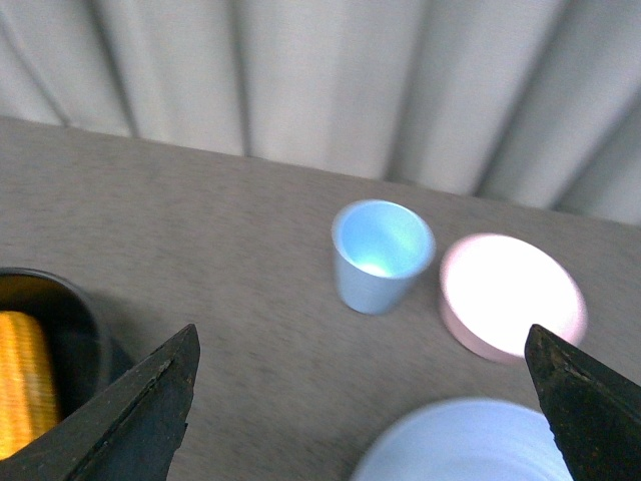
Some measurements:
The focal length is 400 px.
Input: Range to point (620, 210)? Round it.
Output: 46 centimeters
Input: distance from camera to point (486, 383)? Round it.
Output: 32 centimeters
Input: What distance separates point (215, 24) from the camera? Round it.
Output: 36 centimeters
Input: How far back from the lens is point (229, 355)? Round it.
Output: 33 centimeters
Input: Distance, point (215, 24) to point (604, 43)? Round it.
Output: 34 centimeters
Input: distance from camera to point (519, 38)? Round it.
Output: 33 centimeters
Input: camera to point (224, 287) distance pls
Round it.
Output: 37 centimeters
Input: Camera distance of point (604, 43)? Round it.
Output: 34 centimeters
